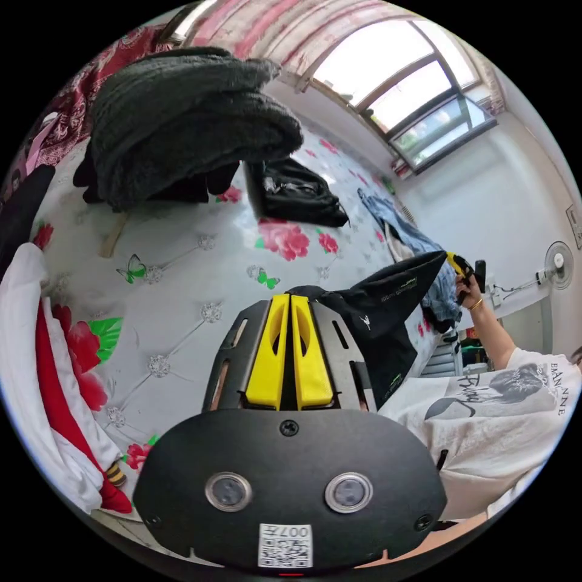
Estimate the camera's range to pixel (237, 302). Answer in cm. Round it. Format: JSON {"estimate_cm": 28}
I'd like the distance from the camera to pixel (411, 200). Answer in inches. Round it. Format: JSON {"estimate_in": 59}
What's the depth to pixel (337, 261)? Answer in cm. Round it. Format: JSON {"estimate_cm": 48}
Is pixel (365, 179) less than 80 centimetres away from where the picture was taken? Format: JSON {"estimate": false}
